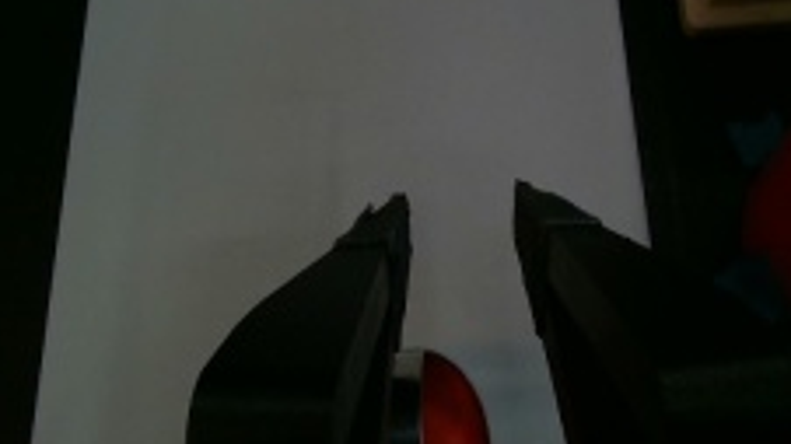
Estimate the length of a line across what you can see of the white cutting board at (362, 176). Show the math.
Actual span ≈ 26.2 cm
Opposite edges: (75, 139), (641, 213)
Span in the image = √((641 − 75)² + (213 − 139)²) = 571 px
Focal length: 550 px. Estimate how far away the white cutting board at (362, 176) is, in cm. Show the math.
Depth = focal length × actual span ÷ span in the image = 550 × 26.2 ÷ 571 = 25.2 cm
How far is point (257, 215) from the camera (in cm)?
24.5
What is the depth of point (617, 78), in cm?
25.3
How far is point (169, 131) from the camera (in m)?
0.26
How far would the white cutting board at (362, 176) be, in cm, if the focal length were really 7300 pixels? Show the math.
Depth = focal length × actual span ÷ span in the image = 7300 × 26.2 ÷ 571 = 335.0 cm
